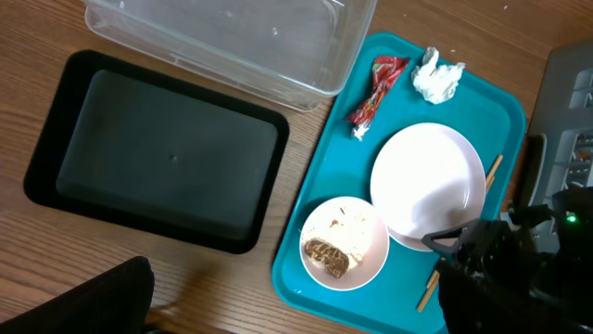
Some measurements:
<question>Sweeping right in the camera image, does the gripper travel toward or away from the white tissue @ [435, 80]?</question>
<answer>Toward.</answer>
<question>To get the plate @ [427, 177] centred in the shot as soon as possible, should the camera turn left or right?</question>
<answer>Right.</answer>
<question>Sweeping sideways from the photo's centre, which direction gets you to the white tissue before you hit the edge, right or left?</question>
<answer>Right.</answer>
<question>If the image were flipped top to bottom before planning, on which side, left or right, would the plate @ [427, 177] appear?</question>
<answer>Right.</answer>
